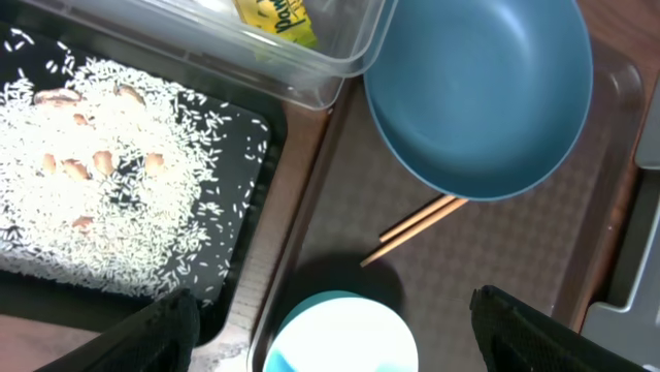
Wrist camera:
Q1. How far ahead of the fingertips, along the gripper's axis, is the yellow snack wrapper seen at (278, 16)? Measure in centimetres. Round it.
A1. 20 centimetres

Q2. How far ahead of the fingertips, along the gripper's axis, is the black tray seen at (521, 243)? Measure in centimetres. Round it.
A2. 20 centimetres

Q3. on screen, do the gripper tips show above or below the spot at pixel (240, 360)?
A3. Above

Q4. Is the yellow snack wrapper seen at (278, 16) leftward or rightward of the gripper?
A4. Left

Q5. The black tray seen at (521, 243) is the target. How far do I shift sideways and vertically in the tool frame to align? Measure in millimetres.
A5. 188 millimetres right / 125 millimetres down

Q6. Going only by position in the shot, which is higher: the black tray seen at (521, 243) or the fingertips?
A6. The black tray seen at (521, 243)

